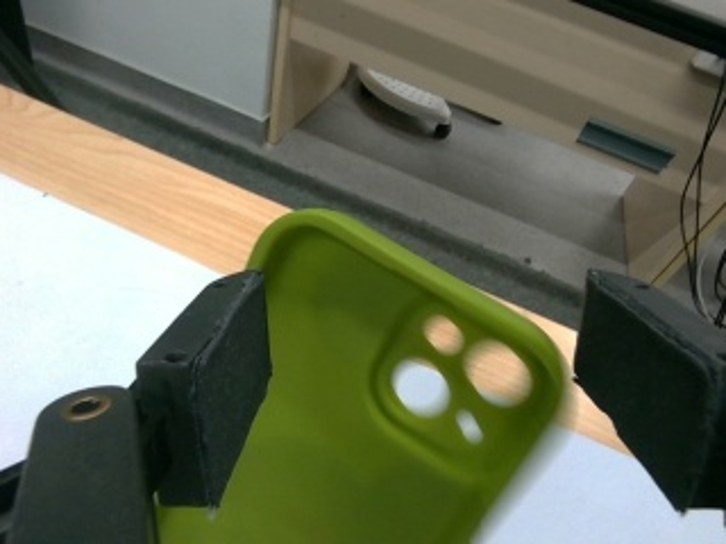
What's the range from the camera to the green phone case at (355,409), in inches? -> ~5.0in
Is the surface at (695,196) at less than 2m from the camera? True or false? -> True
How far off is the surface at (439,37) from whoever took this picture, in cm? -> ~114.4cm
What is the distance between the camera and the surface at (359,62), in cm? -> ~125.9cm
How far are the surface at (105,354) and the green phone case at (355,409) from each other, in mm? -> ~154mm
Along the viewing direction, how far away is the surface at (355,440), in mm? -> ~128mm
